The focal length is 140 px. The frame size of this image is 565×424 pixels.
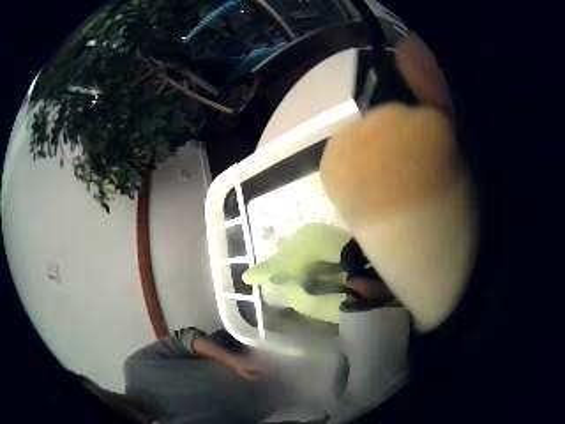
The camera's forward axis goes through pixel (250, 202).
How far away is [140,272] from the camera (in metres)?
0.73

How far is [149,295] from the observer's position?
694mm
